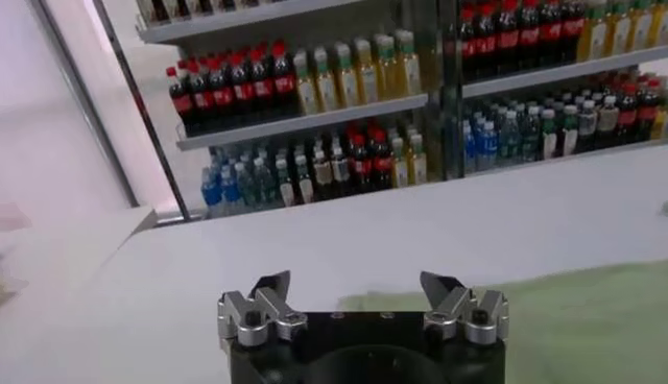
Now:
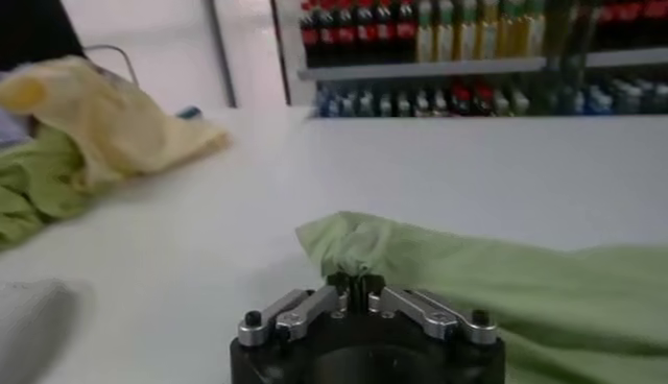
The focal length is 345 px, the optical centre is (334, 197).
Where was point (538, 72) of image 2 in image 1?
[423, 107]
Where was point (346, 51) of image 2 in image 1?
[224, 114]
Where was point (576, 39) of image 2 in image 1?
[448, 74]
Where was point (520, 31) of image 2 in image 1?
[397, 72]
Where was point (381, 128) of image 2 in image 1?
[221, 237]
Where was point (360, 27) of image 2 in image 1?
[236, 87]
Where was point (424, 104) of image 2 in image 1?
[321, 156]
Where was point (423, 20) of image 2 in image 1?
[300, 72]
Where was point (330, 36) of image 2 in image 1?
[204, 100]
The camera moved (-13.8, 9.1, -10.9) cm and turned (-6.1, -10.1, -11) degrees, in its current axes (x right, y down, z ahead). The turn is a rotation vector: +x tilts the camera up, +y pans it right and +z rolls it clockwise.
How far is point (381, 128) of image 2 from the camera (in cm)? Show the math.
Match in image 1: (221, 237)
Lens distortion: small
Without the rotation = (221, 237) rotated by (6.1, 10.1, 11) degrees = (283, 184)
Shift in x = 283 − 381 = -98 px
Pixels from centre = 283 − 334 = -51 px
Depth = (focal length × move right − pixels from centre × move ahead) / shift = (345 × (-13.8) − (-51) × (-10.9)) / (-98) = (-4761 − 555.9) / (-98) = -5316.9 / (-98) = 54.3 cm
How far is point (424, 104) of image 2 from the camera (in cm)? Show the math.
Match in image 1: (321, 156)
Lens distortion: small
Without the rotation = (321, 156) rotated by (6.1, 10.1, 11) degrees = (394, 122)
Shift in x = 394 − 424 = -30 px
Pixels from centre = 394 − 334 = 60 px
Depth = (focal length × move right − pixels from centre × move ahead) / shift = (345 × (-13.8) − 60 × (-10.9)) / (-30) = (-4761 − (-654)) / (-30) = -4107 / (-30) = 136.9 cm
